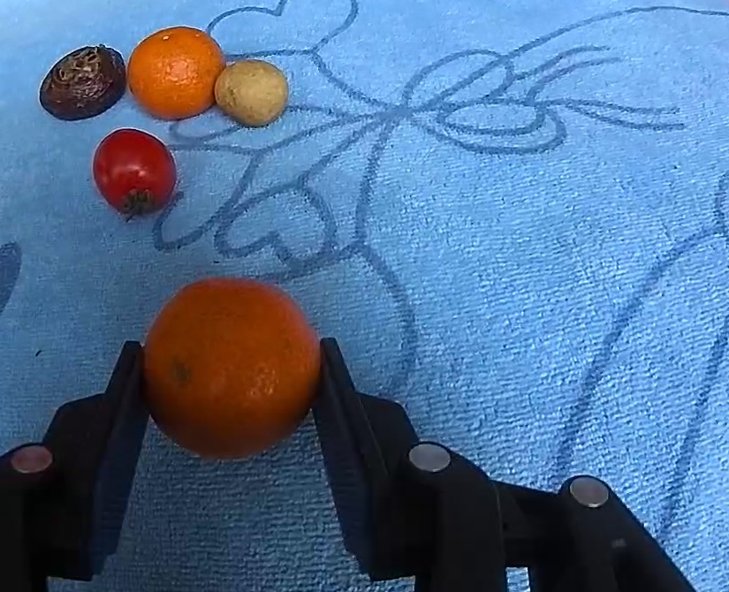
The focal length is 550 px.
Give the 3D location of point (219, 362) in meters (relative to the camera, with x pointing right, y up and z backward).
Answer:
(-0.027, -0.013, -0.100)

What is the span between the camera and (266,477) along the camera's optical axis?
122mm

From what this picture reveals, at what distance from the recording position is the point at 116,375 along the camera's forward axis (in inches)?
3.86

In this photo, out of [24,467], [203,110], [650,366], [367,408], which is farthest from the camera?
[203,110]

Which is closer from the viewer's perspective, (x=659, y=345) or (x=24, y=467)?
(x=24, y=467)

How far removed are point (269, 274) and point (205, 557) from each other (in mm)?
80

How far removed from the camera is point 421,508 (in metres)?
0.08

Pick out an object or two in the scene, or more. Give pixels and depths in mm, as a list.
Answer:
- small tan fruit (251,91): 179 mm
- orange (232,367): 100 mm
- red tomato (134,172): 155 mm
- dark wrinkled fruit (81,81): 192 mm

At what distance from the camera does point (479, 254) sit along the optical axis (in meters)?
0.15

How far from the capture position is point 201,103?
0.624ft

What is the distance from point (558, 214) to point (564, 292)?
29 millimetres

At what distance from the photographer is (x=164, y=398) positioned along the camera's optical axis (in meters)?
0.10

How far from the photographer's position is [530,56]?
0.21 meters

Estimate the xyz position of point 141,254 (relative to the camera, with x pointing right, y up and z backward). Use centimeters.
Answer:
(-6.9, 1.2, -16.0)

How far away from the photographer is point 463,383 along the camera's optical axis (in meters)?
0.13

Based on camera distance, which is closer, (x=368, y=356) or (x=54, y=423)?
(x=54, y=423)

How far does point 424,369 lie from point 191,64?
0.14 metres

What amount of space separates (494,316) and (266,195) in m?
0.08
